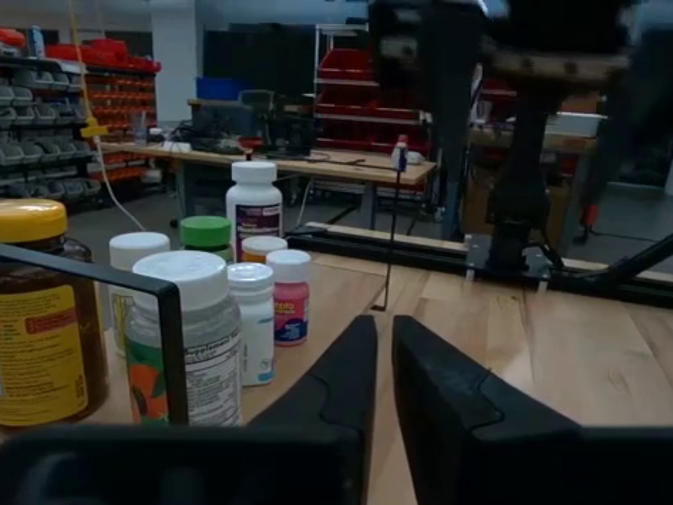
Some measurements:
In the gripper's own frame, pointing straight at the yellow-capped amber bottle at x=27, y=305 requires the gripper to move down.
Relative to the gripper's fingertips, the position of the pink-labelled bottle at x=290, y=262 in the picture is higher.
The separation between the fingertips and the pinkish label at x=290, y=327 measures 12.2 in.
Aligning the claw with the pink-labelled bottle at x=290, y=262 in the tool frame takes 2.3 in left and 3.1 in down.
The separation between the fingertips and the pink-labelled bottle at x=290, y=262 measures 11.2 in.
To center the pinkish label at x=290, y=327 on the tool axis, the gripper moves 2.5 in left and 5.6 in down.
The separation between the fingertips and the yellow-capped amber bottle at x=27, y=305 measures 9.6 in.
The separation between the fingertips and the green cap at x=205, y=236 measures 9.2 in.
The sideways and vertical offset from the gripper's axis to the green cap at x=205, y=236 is 4.3 in left and 1.4 in down.
